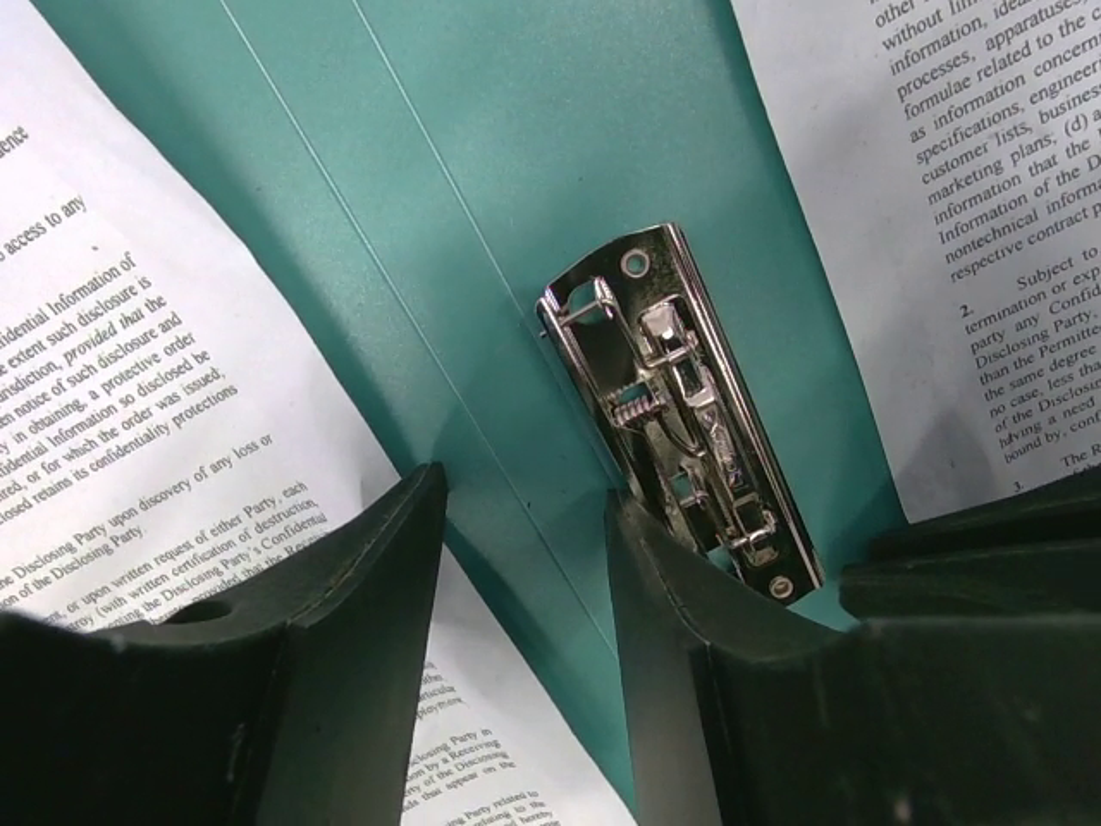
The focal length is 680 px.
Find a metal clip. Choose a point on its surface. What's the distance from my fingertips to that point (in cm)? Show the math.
Where the fingertips would meet: pixel (526, 506), depth ≈ 14.9 cm
Metal clip: pixel (680, 405), depth ≈ 14.0 cm
Forward = object depth − fingertip depth = 14.0 − 14.9 = -0.9 cm
Right of the fingertips ≈ 3.2 cm
Down from the fingertips ≈ -2.2 cm
Distance = √(forward² + right² + down²) = √((-0.9)² + 3.2² + (-2.2)²) = 4.0 cm
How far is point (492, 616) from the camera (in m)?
0.163
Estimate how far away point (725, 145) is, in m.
0.127
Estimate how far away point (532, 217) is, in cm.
13.0
